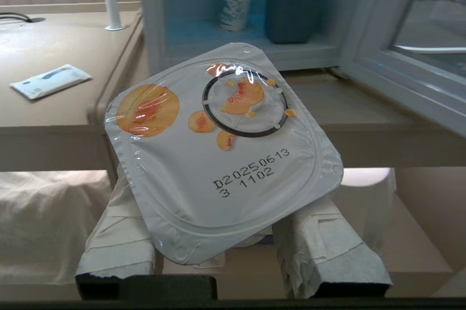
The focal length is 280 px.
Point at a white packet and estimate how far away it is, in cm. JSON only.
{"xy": [67, 76], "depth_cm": 54.5}
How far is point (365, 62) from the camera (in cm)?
46.2
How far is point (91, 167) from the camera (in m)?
0.495
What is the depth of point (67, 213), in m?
0.726
